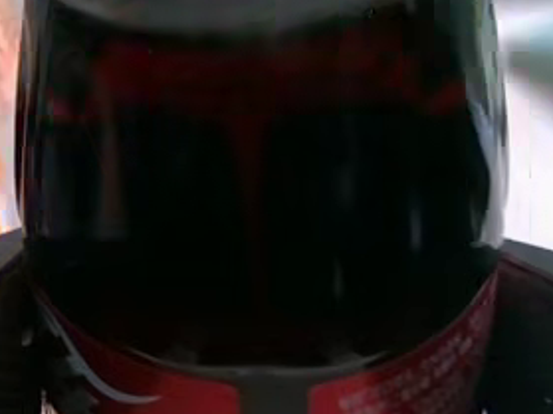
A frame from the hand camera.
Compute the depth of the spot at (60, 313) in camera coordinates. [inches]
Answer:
around 2.7in
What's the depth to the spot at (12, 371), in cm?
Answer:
around 7.2cm
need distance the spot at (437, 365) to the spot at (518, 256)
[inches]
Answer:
around 0.6in
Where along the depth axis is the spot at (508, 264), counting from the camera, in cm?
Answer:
around 8.3cm
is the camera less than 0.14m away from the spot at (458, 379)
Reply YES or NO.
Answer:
YES
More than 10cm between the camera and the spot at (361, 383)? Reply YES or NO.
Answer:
NO
